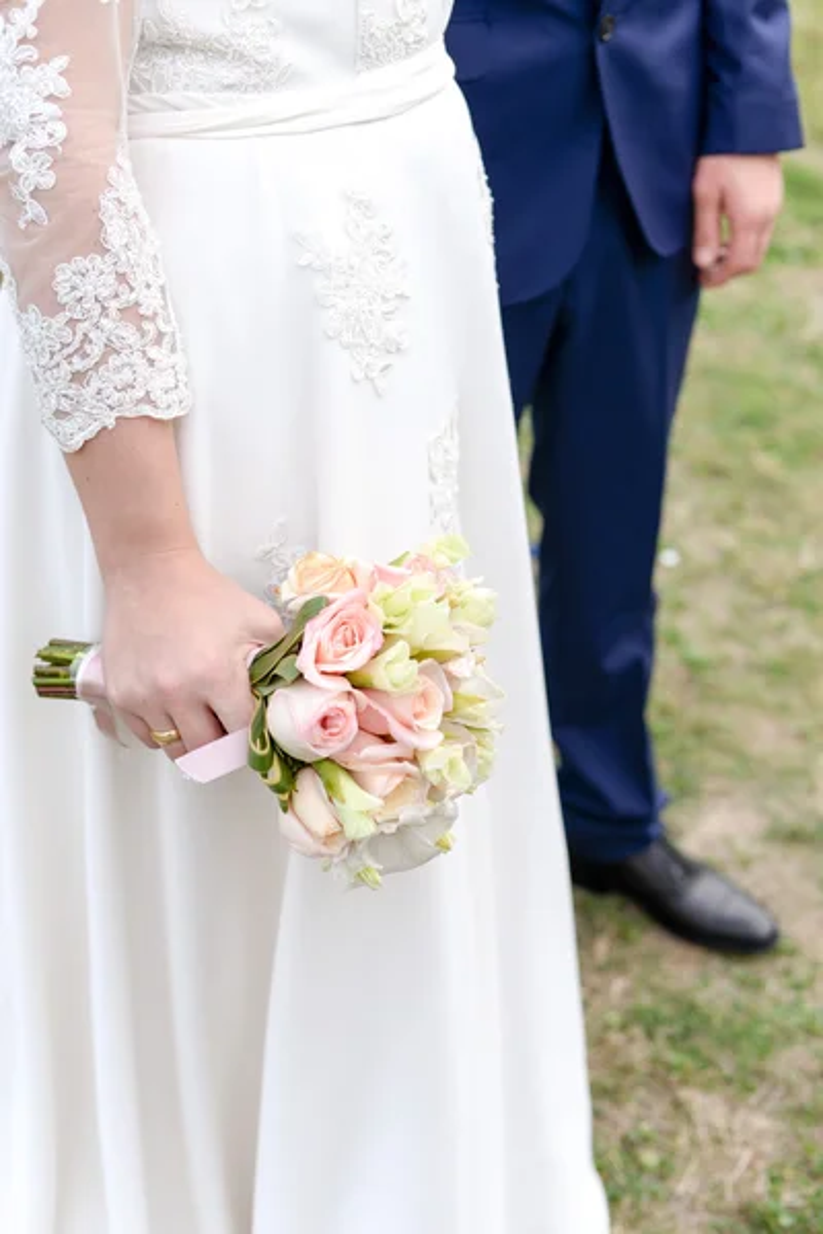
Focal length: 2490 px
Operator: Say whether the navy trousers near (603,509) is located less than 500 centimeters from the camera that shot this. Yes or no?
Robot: Yes
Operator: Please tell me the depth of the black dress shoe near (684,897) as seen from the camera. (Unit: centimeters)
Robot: The black dress shoe near (684,897) sits about 272.0 centimeters away.
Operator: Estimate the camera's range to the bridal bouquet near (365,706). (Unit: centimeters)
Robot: The depth is 166.4 centimeters.
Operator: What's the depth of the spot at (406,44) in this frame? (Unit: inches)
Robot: I'd estimate 70.4 inches.
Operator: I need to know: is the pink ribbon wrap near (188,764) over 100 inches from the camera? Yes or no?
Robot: No
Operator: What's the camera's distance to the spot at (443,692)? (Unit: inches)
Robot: That's 66.7 inches.
